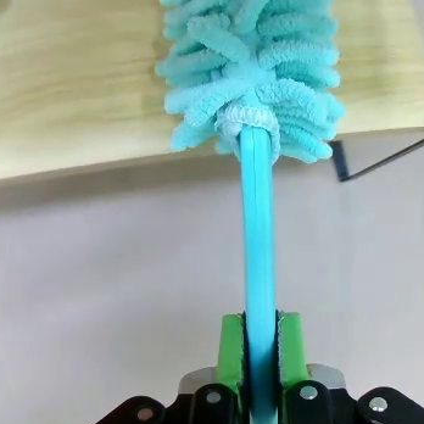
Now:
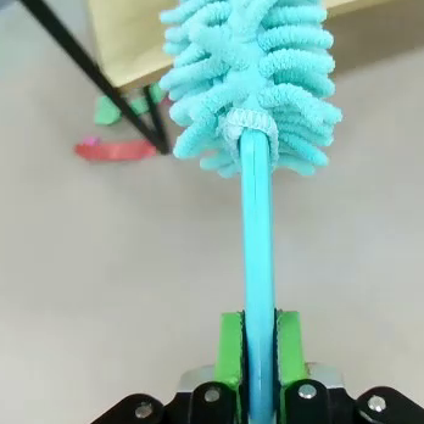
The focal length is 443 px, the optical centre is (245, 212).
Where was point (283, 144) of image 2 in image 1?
moved
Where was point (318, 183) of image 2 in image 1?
[60, 333]
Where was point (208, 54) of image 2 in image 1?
moved
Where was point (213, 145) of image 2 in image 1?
moved
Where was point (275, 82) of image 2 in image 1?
moved
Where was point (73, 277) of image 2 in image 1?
out of view
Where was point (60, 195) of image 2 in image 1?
out of view
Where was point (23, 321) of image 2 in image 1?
out of view
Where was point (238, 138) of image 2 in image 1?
moved
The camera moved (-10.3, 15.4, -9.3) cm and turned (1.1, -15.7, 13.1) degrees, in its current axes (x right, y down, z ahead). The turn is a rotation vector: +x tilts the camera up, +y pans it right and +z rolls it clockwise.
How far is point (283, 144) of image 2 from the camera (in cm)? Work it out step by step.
Same point in image 1: it moved, so can't triangulate
Estimated depth ≈ 16.2 cm
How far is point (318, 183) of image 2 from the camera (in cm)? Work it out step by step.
Same point in image 1: (60, 333)
Lens distortion: too large to triangulate
Estimated depth ≈ 44.2 cm
